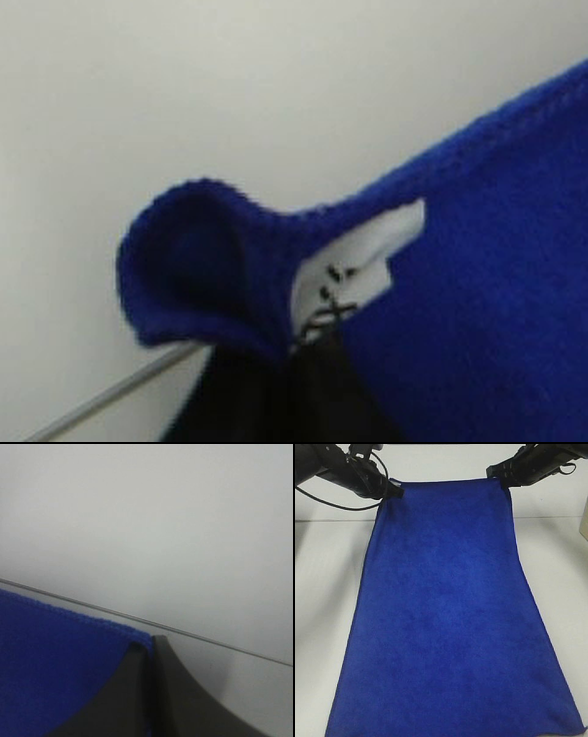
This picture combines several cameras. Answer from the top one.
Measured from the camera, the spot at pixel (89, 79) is 27.4 centimeters away.
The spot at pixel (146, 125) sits 26.7 centimeters from the camera.
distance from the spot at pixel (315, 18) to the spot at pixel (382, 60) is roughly 2.8 centimeters
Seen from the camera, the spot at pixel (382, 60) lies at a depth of 27.8 centimeters.
